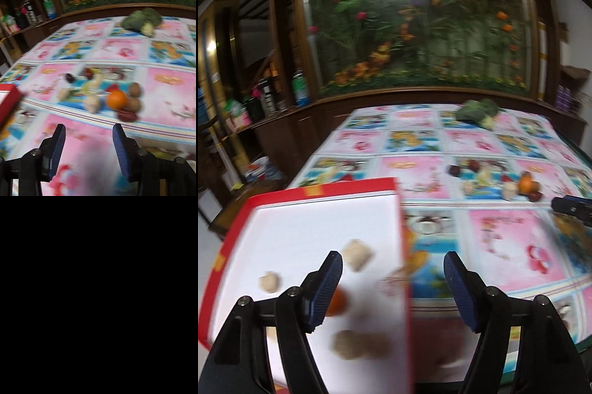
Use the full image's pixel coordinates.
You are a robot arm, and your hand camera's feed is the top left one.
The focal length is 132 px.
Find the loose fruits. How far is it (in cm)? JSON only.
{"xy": [111, 95], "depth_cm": 18.3}
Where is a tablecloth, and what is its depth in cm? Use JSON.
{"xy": [175, 103], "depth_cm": 17.1}
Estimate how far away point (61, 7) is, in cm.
126.3
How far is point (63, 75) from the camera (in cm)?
30.1
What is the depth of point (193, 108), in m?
0.152
